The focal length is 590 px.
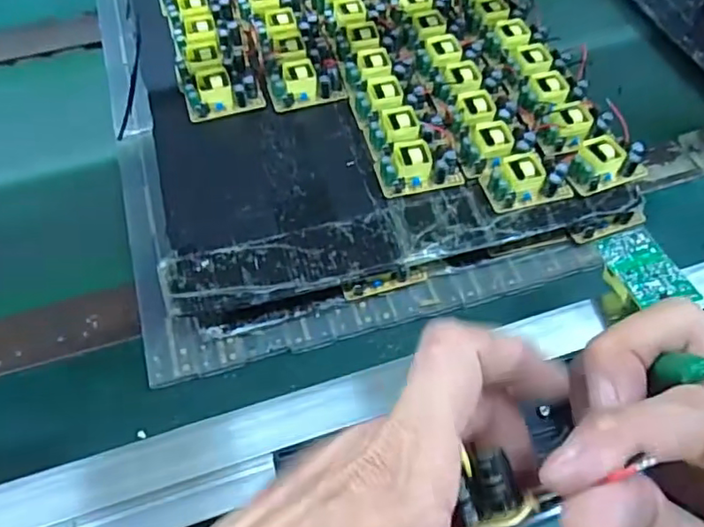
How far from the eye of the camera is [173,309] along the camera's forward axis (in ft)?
1.30

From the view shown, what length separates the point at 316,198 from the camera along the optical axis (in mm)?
449

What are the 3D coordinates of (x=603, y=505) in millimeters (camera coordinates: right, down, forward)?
(68, 65, 159)

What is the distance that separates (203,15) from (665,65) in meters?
0.45

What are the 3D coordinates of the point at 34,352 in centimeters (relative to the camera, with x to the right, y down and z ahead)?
(-23.0, 6.4, 42.6)

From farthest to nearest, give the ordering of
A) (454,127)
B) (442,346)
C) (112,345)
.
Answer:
(454,127) > (112,345) > (442,346)

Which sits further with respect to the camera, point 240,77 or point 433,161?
point 240,77

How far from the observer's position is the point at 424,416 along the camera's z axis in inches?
6.57

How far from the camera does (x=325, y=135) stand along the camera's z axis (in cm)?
48.4

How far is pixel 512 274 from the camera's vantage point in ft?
1.48

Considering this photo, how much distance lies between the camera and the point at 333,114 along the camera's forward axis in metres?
0.49

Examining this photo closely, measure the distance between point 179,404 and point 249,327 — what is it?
7.0cm

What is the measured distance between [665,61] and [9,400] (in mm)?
652

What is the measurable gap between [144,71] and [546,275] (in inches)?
15.49

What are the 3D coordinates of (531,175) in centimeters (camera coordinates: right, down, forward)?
(13.1, -6.5, 43.2)

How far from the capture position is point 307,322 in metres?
0.43

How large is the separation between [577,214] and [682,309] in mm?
253

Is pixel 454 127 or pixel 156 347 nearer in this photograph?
pixel 156 347

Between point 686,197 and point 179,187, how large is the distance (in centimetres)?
42.4

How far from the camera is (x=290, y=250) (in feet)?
1.39

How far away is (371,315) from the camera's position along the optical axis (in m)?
0.43

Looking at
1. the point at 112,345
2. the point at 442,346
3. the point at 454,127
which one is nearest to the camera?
the point at 442,346

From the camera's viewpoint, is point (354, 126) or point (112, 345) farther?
point (354, 126)
